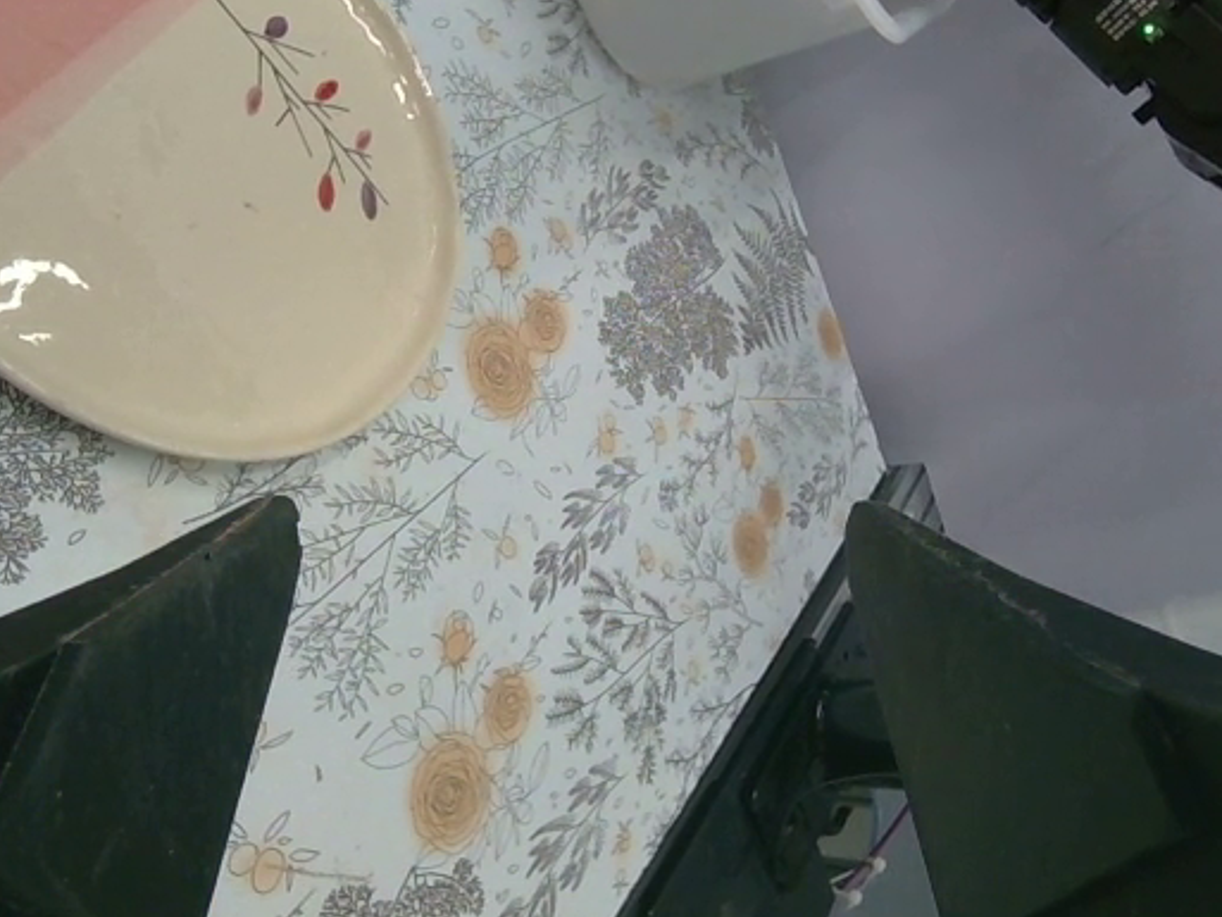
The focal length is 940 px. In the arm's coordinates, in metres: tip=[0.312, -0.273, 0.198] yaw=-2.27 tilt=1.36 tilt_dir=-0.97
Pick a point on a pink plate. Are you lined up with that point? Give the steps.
Pink plate: at (122, 160)
Going straight down, the gripper lands at: (66, 610)
Gap right in the picture: about -0.012 m (measured parallel to the ground, though from here the point appears right of the landing spot)
Gap up in the picture: about 0.136 m
Picture right, in the arm's axes = (cos(yaw), sin(yaw)) = (cos(-2.27), sin(-2.27)) = (-0.644, -0.765)
Picture up, in the arm's axes = (-sin(yaw), cos(yaw)) = (0.765, -0.644)
Move = gap right * picture right + gap up * picture up = -0.012 * (-0.644, -0.765) + 0.136 * (0.765, -0.644) = (0.112, -0.078) m
Target = tip + move = (0.312, -0.273) + (0.112, -0.078) = (0.424, -0.351) m
Length of the move = sqrt(0.112^2 + (-0.078)^2) = 0.136 m
Lined up (within 0.02 m)? 0.136 >= 0.02, so no
